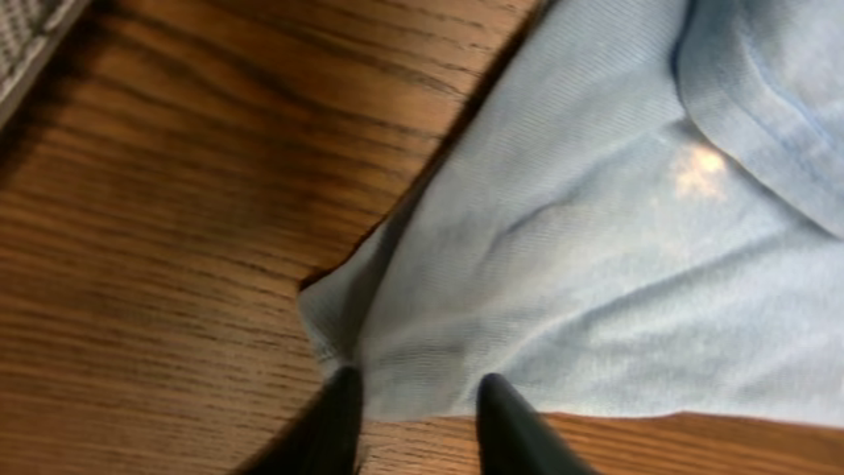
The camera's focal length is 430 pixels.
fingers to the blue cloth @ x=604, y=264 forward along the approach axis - 3 cm
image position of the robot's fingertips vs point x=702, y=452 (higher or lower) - higher
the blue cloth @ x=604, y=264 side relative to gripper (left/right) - right
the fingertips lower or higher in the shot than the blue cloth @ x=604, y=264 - lower
